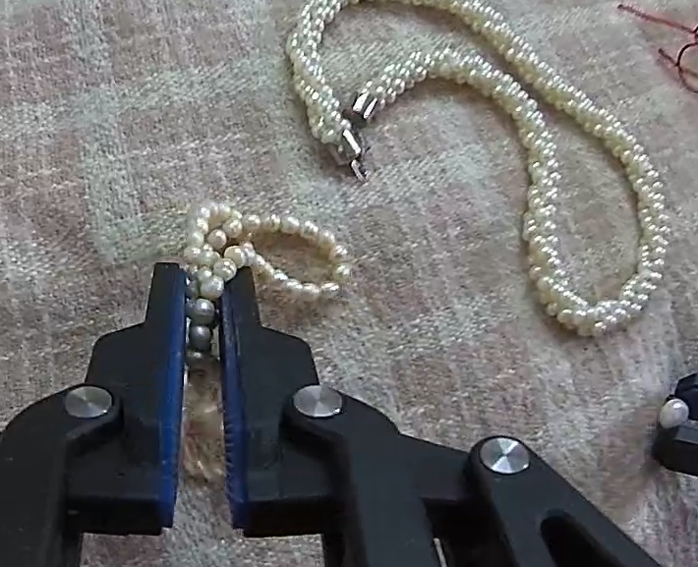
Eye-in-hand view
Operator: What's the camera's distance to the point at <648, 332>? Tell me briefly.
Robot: Roughly 16.5 centimetres from the viewpoint.
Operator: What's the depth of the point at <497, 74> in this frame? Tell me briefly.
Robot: Around 16.9 centimetres.
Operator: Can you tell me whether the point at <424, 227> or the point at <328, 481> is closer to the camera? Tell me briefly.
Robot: It looks like the point at <328, 481> is nearer.
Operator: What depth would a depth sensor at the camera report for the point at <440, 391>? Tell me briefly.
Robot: It's about 14.5 centimetres away.
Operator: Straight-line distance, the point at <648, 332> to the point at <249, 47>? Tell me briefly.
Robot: 14.3 centimetres
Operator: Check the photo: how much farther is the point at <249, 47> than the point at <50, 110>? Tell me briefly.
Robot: The point at <249, 47> sits 2.0 centimetres further back.
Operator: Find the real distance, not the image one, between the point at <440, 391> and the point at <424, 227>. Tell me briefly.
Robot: Around 4.1 centimetres.
